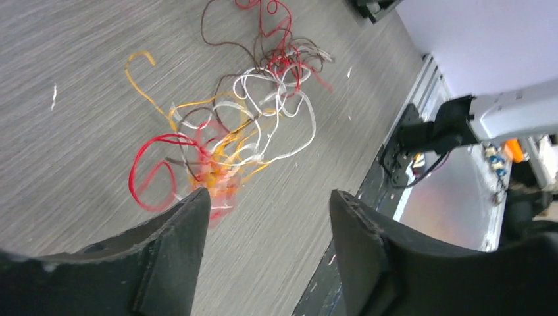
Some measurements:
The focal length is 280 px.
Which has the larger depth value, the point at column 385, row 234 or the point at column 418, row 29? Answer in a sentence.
I think the point at column 418, row 29.

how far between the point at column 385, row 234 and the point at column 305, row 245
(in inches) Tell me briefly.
Close to 13.8 inches.

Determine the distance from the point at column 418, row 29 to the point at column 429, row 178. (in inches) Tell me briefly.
15.3 inches

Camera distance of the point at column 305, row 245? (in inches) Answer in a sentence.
Its depth is about 16.4 inches.

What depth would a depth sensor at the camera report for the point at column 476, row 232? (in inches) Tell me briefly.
About 30.7 inches from the camera.

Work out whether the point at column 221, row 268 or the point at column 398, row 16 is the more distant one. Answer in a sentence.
It would be the point at column 398, row 16.

